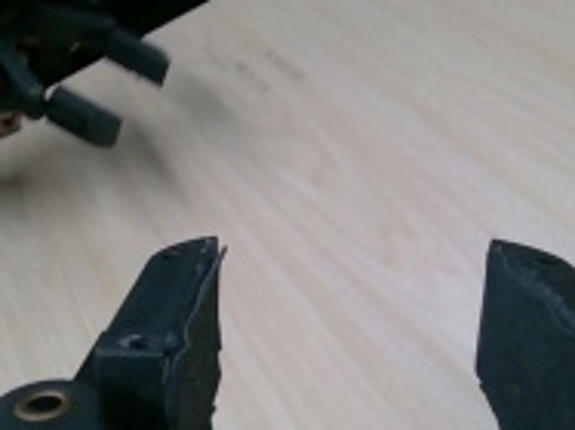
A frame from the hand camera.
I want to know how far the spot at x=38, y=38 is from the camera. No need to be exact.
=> About 42 centimeters
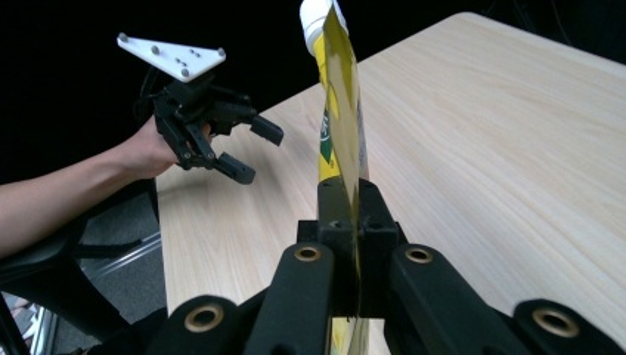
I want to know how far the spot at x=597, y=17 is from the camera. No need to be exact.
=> About 109 centimeters
